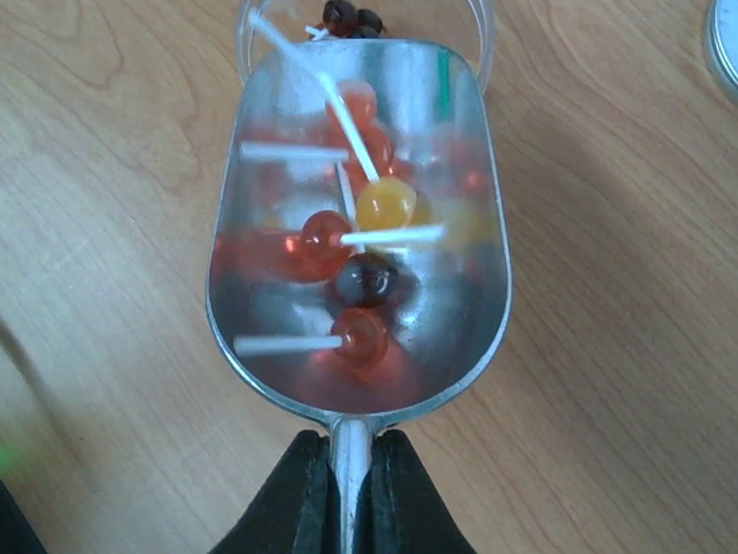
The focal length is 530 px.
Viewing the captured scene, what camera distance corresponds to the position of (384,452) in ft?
0.267

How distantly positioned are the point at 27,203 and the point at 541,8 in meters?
0.239

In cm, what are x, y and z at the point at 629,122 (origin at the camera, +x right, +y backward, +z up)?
(10.9, -22.2, 6.4)

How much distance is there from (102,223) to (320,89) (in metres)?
0.136

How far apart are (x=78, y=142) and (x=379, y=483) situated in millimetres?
218

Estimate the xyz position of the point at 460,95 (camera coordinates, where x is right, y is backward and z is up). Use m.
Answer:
(0.023, -0.133, 0.046)

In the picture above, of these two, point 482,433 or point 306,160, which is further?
point 482,433

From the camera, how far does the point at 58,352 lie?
0.216 metres

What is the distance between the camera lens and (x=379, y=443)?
0.084 meters

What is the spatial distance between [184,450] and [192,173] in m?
0.116

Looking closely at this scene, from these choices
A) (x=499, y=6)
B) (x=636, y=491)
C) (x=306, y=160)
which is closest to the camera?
(x=306, y=160)

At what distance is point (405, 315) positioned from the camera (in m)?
0.121

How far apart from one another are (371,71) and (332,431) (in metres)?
0.097

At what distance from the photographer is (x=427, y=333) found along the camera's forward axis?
0.378 feet

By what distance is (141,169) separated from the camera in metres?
0.223

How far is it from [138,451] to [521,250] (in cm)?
17.7

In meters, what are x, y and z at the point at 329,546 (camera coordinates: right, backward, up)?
(-0.006, -0.073, -0.038)

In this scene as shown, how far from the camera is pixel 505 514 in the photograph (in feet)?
0.678

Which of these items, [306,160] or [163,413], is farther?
[163,413]

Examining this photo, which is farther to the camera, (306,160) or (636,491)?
(636,491)

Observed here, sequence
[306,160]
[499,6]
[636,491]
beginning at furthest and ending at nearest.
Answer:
[499,6] → [636,491] → [306,160]

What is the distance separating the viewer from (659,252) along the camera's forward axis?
0.216 meters

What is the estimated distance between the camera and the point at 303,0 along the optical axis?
0.755 feet
